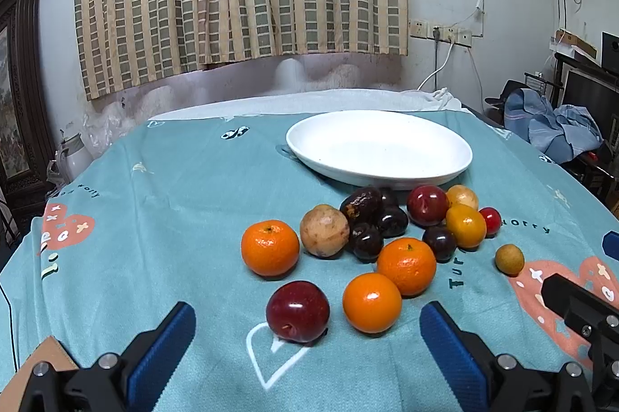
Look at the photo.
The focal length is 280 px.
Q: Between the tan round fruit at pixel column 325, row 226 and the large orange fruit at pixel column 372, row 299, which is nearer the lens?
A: large orange fruit
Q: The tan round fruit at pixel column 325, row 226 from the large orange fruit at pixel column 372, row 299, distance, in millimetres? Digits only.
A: 74
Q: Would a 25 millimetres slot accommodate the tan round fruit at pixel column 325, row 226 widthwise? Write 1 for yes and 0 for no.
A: 0
